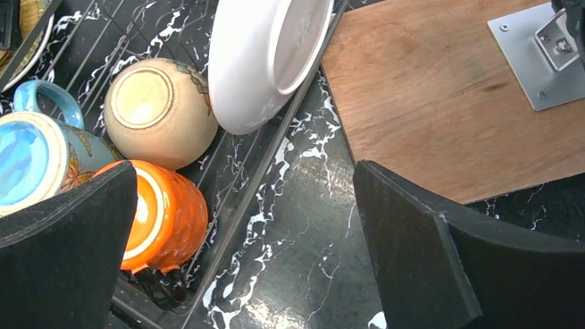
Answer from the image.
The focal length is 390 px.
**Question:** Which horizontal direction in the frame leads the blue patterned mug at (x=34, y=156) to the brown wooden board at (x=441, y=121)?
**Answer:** right

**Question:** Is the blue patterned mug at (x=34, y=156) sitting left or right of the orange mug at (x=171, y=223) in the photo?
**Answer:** left

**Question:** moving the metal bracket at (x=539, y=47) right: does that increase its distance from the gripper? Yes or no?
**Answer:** yes

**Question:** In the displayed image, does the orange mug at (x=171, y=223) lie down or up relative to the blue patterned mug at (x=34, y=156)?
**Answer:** down

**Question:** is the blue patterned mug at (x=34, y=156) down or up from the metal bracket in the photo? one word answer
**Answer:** down

